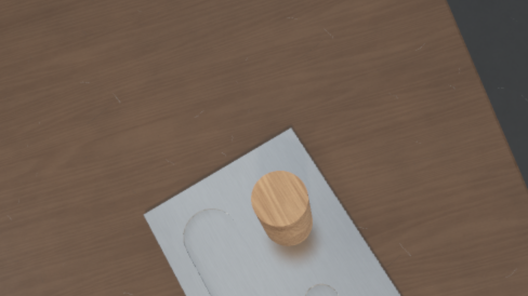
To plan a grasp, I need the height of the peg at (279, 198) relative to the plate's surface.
67 mm.
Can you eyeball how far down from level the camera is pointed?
72°.
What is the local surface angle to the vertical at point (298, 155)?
90°.
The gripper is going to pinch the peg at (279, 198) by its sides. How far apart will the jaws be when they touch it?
33 mm.
